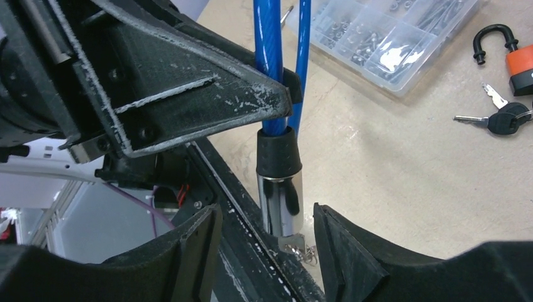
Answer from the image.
- Suppose I mirror this picture across its horizontal axis. Would the bare silver key located at (x=500, y=102) then appear on the right or left?
- right
- Which side of the frame should the arm head for if it wants to touch the bare silver key located at (x=500, y=102): right or left?
- right
